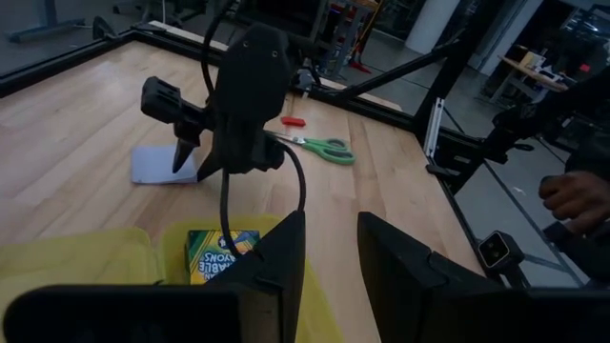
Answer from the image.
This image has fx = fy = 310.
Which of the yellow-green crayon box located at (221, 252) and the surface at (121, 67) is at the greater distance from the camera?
The surface at (121, 67).
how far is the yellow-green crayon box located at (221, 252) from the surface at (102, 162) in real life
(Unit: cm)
About 21 cm.
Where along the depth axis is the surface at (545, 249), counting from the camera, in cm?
About 236 cm.
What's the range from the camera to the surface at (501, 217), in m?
About 2.52 m.
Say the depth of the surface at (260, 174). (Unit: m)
About 0.46 m.
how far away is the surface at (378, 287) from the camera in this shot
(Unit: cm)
About 8 cm.
